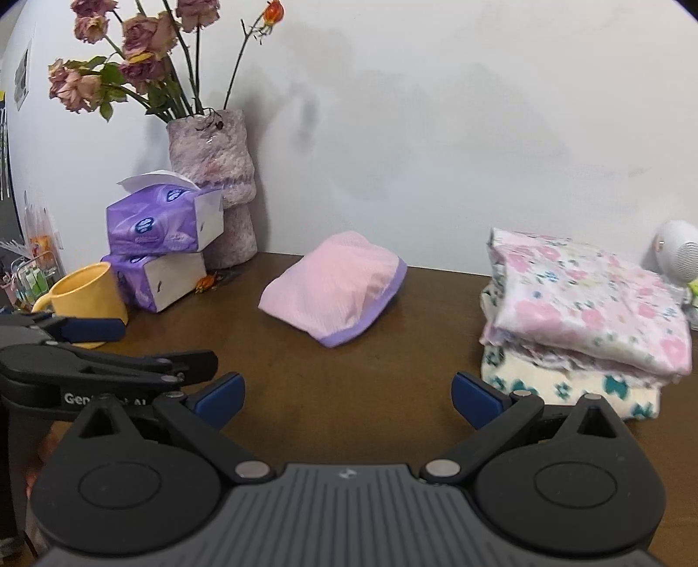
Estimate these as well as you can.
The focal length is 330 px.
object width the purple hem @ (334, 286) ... 10.9 cm
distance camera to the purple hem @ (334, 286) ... 31.8 cm
